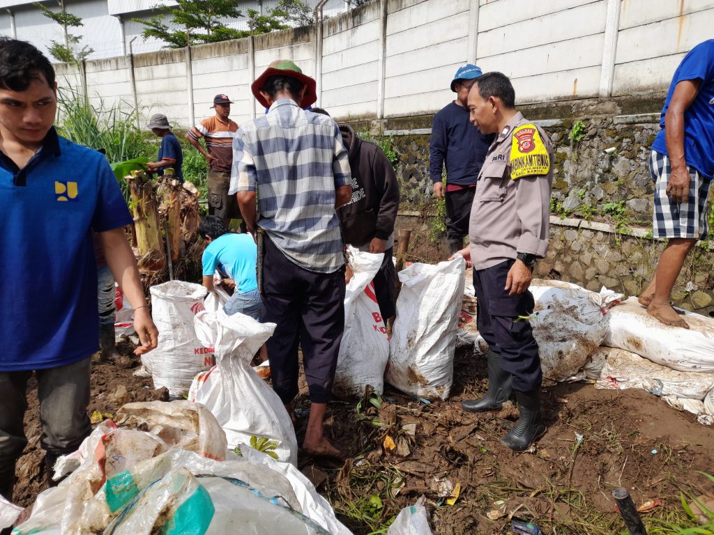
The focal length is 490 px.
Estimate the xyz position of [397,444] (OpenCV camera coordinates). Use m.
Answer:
(0.21, 0.91, 2.54)

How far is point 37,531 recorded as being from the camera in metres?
1.24

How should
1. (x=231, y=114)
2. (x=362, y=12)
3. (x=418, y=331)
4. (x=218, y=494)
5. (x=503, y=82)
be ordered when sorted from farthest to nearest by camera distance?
(x=231, y=114) → (x=362, y=12) → (x=418, y=331) → (x=503, y=82) → (x=218, y=494)

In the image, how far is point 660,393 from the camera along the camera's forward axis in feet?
9.33

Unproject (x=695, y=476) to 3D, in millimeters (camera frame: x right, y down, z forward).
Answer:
(1561, 966, 2270)

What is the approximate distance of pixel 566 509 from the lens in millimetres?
2141

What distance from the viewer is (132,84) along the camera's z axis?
1305 centimetres

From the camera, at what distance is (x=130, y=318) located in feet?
13.1

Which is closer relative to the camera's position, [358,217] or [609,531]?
[609,531]

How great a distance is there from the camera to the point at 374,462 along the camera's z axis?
7.94 feet

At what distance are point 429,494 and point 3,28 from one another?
36.7 metres

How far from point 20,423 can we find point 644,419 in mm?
2911

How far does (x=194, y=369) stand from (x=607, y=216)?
3834 mm

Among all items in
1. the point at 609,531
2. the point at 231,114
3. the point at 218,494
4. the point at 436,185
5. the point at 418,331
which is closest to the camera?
the point at 218,494

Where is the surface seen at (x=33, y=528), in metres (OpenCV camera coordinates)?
(-0.82, 0.66, 1.24)

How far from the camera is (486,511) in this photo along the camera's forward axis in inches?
84.4

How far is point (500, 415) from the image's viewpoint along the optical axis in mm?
2773

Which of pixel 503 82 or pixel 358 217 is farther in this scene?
pixel 358 217

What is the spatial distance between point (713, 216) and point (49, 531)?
434 centimetres

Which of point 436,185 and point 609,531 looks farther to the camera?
point 436,185

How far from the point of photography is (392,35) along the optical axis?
24.9ft

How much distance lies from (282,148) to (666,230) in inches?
90.0

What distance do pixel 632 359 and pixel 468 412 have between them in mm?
1081
